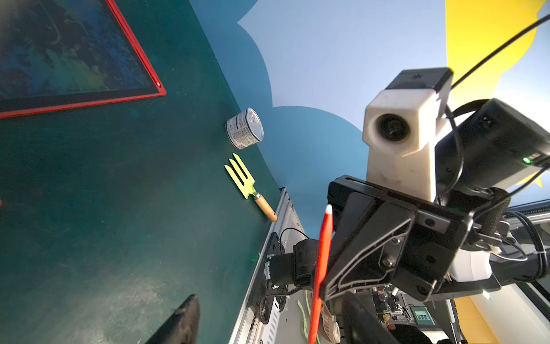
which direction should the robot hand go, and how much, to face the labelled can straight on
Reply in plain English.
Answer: Approximately 61 millimeters to the left and 6 millimeters up.
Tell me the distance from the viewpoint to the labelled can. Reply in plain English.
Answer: Depth: 418 millimeters.
